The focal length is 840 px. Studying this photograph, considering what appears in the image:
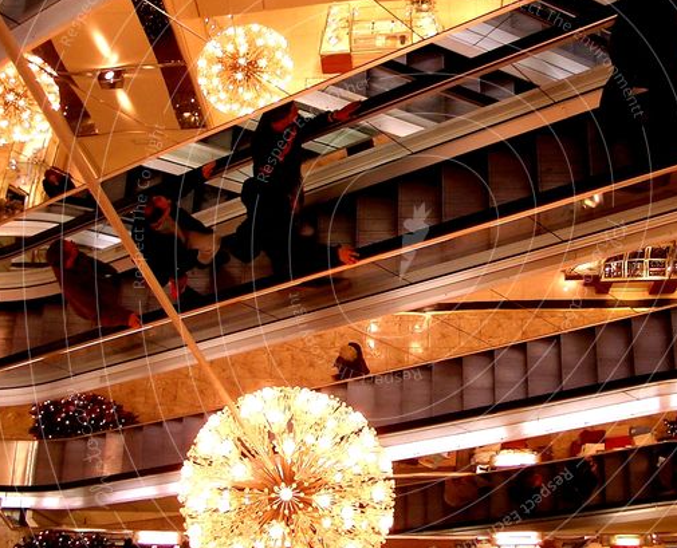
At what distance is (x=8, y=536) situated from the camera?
11921 mm

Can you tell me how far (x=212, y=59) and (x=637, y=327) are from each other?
5527 mm

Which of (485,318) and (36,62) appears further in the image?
(485,318)

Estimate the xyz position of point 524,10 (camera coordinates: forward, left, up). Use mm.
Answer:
(9249, -2080, 2948)

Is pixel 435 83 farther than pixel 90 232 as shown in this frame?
No

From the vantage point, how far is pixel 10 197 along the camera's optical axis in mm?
10042

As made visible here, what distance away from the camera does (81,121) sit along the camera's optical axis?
880 centimetres

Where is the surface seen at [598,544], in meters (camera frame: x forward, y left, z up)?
(10.05, -3.19, -3.32)

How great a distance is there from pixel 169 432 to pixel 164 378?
5.45ft

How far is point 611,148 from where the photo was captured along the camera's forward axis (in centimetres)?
719

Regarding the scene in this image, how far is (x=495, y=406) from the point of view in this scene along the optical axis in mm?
9064

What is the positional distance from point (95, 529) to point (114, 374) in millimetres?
2527

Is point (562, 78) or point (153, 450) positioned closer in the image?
point (562, 78)

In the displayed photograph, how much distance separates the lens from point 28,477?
1167cm

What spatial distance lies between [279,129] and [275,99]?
559 millimetres

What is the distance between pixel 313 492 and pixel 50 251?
18.5 ft

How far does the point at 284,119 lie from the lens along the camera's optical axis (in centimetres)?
782

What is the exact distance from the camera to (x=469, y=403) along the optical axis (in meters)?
9.65

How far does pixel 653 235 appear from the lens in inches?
298

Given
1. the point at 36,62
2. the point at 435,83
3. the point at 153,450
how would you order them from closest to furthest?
1. the point at 435,83
2. the point at 36,62
3. the point at 153,450

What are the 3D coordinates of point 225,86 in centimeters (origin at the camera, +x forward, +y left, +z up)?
(825, 108, 181)

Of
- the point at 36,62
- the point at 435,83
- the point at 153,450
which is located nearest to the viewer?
the point at 435,83

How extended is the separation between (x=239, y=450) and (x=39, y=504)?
22.3 ft
